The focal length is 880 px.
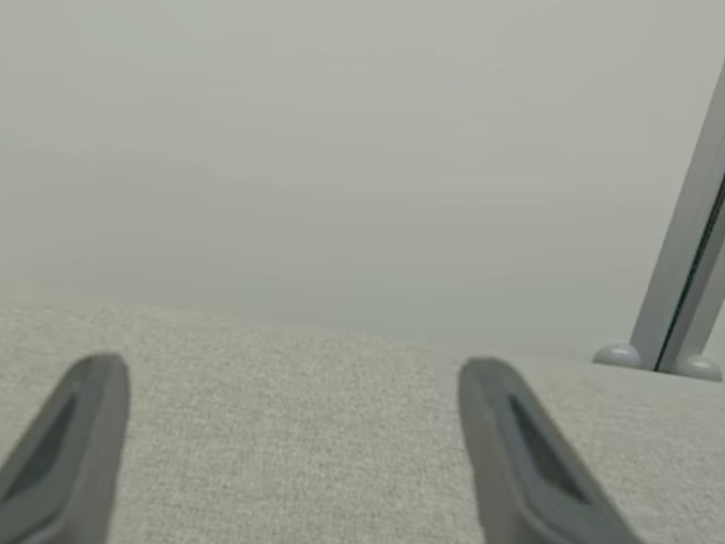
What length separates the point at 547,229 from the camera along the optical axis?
724 mm

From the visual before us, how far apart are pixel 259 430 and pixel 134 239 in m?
0.440

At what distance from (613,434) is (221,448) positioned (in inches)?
6.72

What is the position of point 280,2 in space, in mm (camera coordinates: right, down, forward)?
(-61, -200, 662)

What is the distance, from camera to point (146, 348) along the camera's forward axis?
0.401 meters

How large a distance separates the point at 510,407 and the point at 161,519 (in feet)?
0.713

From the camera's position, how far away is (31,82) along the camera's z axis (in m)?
0.694

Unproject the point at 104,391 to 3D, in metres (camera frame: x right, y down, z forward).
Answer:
(-0.029, 0.014, 0.096)

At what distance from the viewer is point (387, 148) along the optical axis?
70.4 cm

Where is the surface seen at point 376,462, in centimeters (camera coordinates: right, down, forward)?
(0.6, 7.4, 33.4)

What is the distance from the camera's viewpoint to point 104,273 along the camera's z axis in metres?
0.758

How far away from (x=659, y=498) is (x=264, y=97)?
0.462 m

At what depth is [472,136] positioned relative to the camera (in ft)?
2.284

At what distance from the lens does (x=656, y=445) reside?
379 mm

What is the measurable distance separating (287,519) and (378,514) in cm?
3.3

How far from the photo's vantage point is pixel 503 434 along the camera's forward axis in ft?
0.293

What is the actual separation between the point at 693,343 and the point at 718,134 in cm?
18.2

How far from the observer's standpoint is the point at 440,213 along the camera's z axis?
2.371 ft
